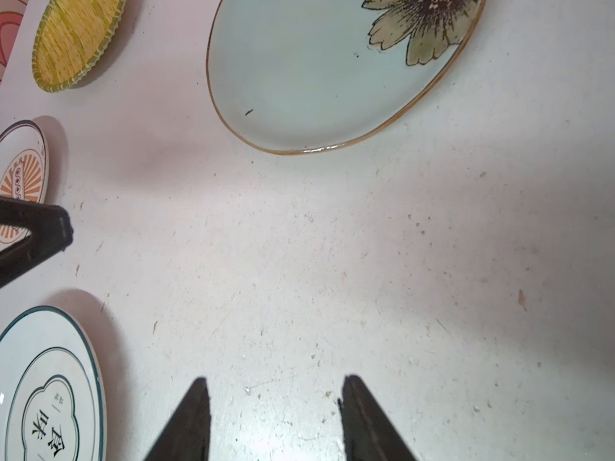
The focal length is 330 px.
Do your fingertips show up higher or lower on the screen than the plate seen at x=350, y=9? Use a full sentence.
In the picture, the fingertips appear lower than the plate seen at x=350, y=9.
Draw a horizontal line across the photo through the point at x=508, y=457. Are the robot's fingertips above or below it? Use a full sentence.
The robot's fingertips appear above the point at x=508, y=457 in the photo.
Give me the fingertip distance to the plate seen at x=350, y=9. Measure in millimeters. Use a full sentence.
From the end effector fingertips to the plate seen at x=350, y=9 it is 248 mm.
